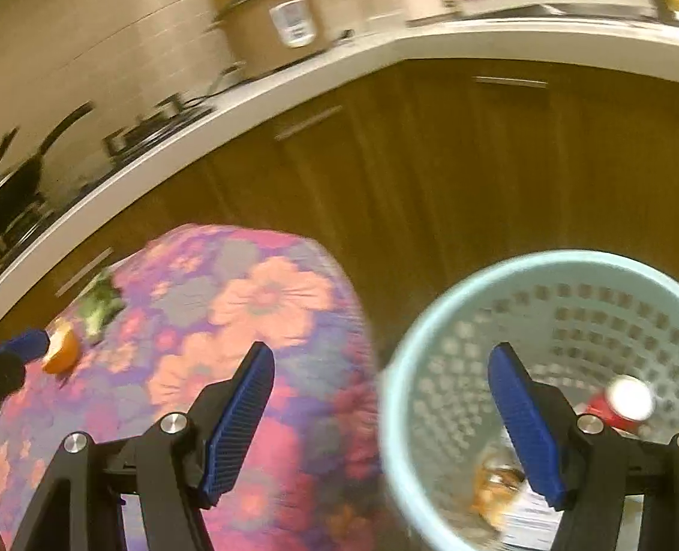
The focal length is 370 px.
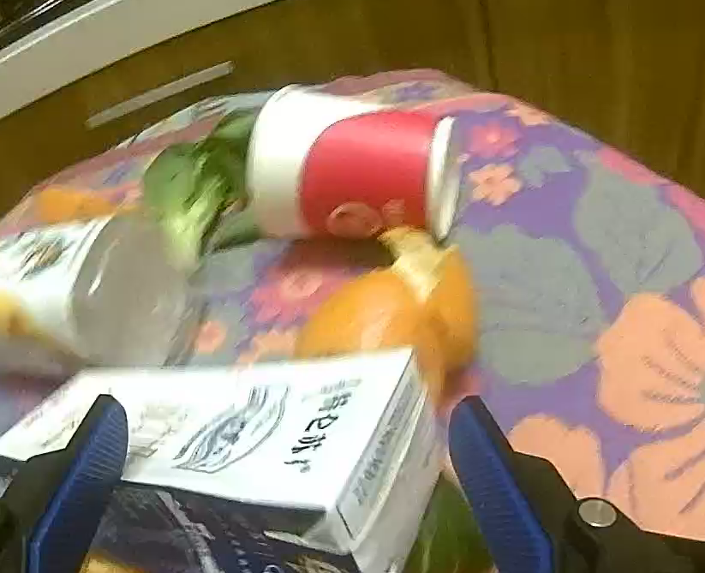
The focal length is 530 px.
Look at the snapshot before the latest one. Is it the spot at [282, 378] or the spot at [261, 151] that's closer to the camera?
That would be the spot at [282, 378].
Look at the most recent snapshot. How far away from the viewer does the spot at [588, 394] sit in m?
0.162 metres.
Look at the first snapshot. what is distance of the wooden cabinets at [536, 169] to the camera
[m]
Close to 0.573 metres.
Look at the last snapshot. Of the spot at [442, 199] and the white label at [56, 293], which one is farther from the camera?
The spot at [442, 199] is deeper.
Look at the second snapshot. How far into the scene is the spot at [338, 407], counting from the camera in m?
Roughly 0.112 metres from the viewpoint.
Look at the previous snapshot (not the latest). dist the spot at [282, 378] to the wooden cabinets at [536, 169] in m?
About 0.572 metres.
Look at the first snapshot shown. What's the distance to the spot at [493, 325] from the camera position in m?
It's roughly 0.319 metres from the lens.
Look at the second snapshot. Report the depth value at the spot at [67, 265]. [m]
0.181 metres, roughly.
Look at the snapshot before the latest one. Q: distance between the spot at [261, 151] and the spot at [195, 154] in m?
Approximately 0.123 metres.
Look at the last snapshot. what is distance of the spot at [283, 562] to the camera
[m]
Roughly 0.100 metres.
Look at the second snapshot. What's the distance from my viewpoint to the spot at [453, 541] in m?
Estimated at 0.128 metres.
